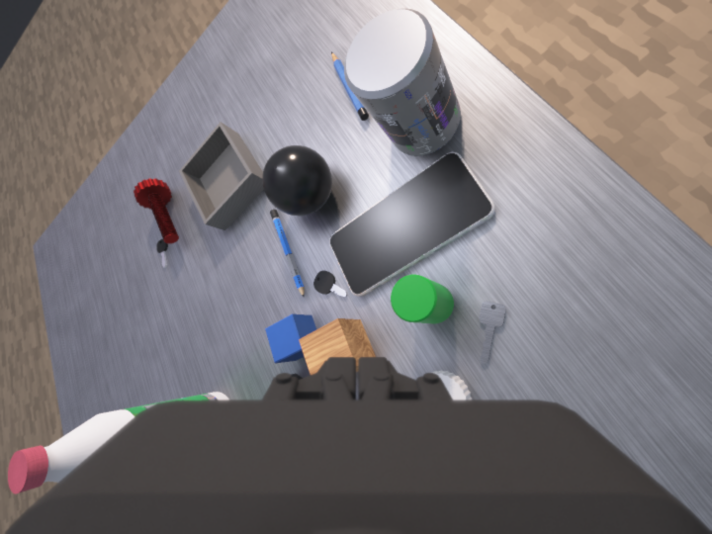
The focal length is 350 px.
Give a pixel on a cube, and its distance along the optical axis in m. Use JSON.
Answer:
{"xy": [289, 336], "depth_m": 0.357}

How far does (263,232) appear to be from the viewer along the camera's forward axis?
0.446 meters

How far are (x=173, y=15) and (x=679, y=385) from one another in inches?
116.65

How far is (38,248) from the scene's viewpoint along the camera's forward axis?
722 mm

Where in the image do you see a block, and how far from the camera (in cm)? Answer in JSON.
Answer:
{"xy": [335, 343], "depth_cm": 32.1}

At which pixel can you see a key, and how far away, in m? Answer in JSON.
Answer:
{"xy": [490, 323], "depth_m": 0.304}

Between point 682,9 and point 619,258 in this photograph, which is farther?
point 682,9

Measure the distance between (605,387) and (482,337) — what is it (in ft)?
0.305

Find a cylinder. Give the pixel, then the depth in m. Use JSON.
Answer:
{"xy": [421, 300], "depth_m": 0.274}

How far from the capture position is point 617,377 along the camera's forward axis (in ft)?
0.860

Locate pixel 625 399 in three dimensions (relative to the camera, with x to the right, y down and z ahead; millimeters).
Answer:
(196, 96, 258)

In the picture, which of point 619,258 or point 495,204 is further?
point 495,204

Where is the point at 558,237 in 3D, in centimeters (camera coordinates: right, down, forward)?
(16.8, -2.4, 29.4)

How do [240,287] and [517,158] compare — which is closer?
[517,158]

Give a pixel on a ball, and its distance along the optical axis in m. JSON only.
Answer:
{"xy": [297, 180], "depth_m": 0.348}

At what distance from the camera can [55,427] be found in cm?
213.4

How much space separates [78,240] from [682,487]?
86.3 cm

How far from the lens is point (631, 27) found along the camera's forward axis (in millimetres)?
1061

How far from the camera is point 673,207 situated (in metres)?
0.948

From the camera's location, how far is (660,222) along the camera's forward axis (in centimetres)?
26.5

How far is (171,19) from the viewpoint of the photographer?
225.6 cm

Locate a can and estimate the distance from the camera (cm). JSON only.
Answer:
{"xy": [403, 81], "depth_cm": 26.0}
